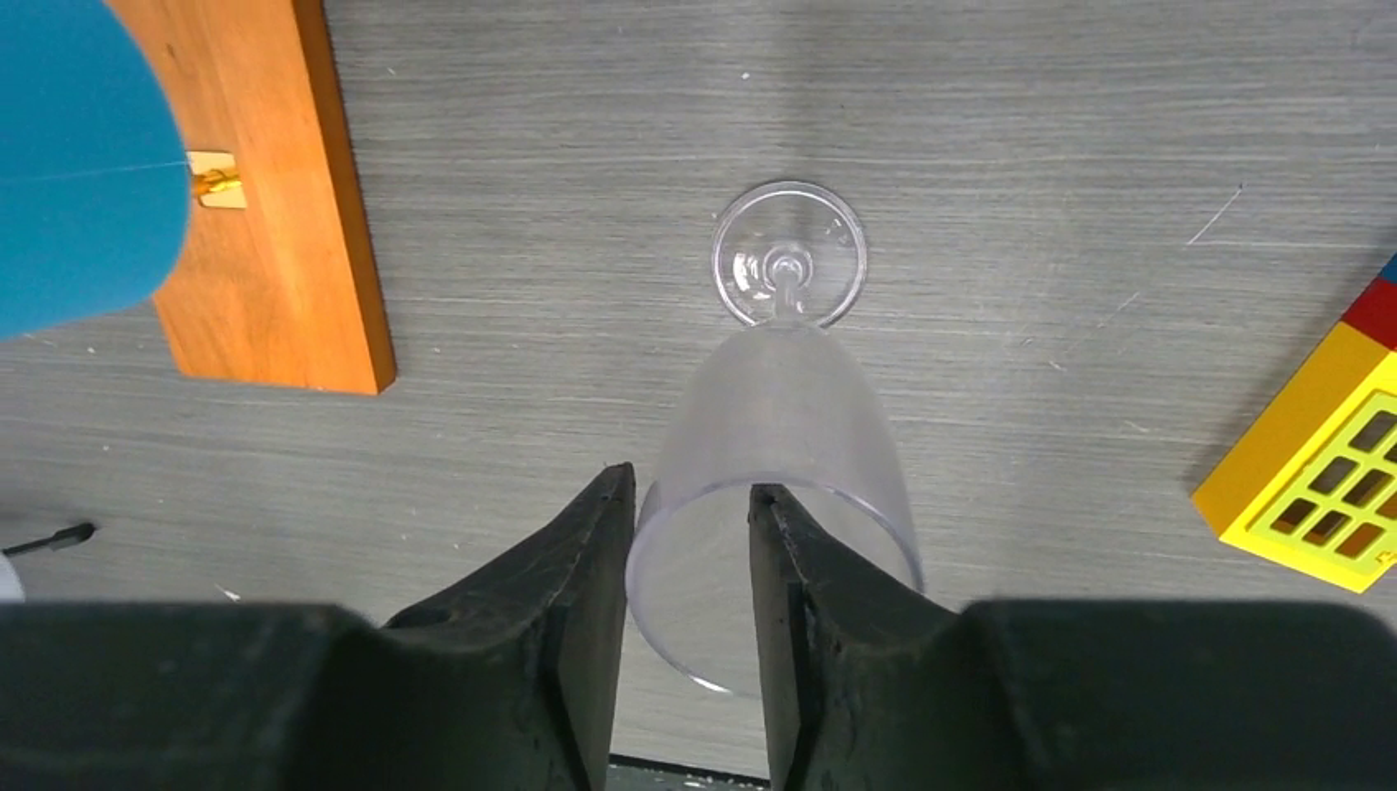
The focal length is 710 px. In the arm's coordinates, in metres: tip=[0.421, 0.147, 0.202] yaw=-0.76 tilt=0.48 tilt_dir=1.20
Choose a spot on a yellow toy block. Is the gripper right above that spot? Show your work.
Yellow toy block: pixel (1297, 495)
Where the gripper would land: (776, 258)
Error right in the picture ~ 0.219 m
Error up in the picture ~ -0.078 m
Picture right, in the arm's axes = (cos(yaw), sin(yaw)) = (cos(-0.76), sin(-0.76)) = (0.725, -0.689)
Picture up, in the arm's axes = (-sin(yaw), cos(yaw)) = (0.689, 0.725)
Move = error right * picture right + error up * picture up = 0.219 * (0.725, -0.689) + (-0.078) * (0.689, 0.725) = (0.105, -0.207) m
Target = tip + move = (0.421, 0.147) + (0.105, -0.207) = (0.526, -0.060) m
Distance to move = sqrt(0.105**2 + (-0.207)**2) = 0.232 m
Lined up (within 0.02 m)? 0.232 >= 0.02, so no
